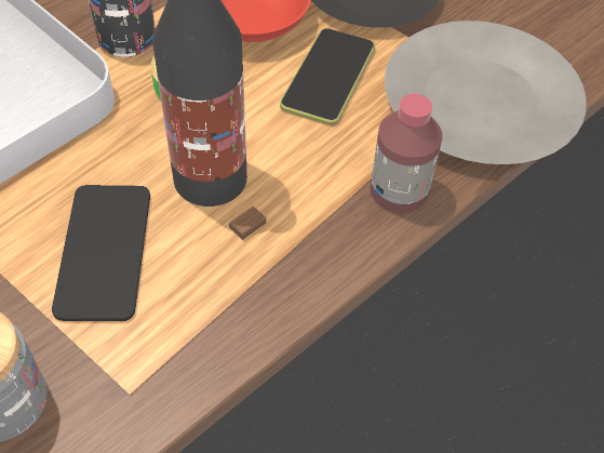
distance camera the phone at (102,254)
~79.2 centimeters.
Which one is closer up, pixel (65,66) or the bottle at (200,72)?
The bottle at (200,72).
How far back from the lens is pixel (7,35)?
~97.6 centimeters.
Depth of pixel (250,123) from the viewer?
~90.9 centimeters.
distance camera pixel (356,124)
~91.2 centimeters.
